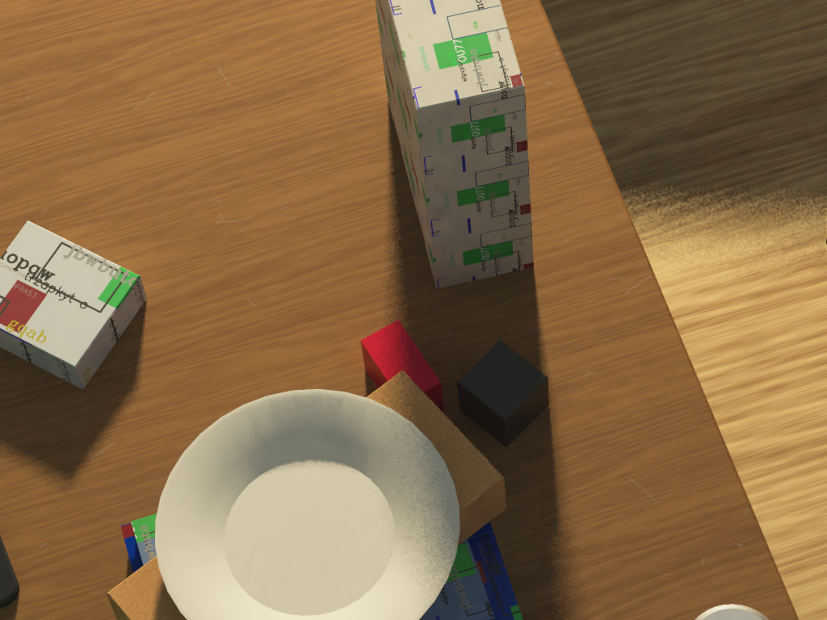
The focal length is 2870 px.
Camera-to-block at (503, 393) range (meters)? 1.71
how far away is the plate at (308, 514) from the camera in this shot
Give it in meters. 1.62
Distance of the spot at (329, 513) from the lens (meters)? 1.62
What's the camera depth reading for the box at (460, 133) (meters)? 1.64
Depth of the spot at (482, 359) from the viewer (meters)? 1.72
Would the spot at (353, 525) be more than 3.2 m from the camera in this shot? no
